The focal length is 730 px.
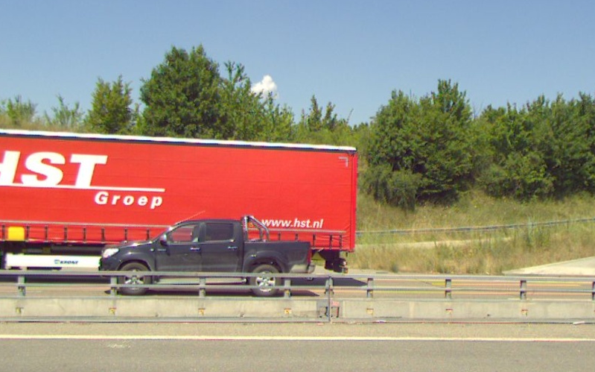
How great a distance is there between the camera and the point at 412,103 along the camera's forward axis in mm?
49761

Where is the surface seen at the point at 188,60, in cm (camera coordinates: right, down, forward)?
(-635, -702, 4333)

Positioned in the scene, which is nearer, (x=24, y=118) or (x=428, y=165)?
(x=24, y=118)

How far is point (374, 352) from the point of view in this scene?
8649 mm

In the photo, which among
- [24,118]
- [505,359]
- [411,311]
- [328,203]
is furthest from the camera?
[24,118]

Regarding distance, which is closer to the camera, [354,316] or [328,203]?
[354,316]

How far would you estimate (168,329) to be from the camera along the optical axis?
1035 centimetres

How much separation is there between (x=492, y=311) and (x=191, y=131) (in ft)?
101

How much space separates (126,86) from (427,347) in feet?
128

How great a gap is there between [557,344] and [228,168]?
1250cm

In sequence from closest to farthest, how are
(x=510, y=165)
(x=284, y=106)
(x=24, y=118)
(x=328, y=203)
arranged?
(x=328, y=203) < (x=24, y=118) < (x=284, y=106) < (x=510, y=165)

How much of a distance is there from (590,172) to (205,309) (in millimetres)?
48751

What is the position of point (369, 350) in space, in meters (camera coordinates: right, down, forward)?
(0.88, 1.91, 8.81)

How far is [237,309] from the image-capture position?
12592 mm

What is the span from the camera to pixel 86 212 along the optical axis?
65.5 ft

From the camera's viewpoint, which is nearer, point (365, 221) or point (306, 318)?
point (306, 318)

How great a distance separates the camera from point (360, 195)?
2120 cm

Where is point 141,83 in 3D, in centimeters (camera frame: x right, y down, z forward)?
(-928, -586, 4423)

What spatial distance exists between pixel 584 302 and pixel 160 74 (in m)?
33.4

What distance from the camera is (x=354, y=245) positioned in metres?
18.0

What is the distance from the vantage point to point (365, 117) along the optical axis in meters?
54.3

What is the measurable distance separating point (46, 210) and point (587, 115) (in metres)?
46.4

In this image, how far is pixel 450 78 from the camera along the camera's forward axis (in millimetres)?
52639
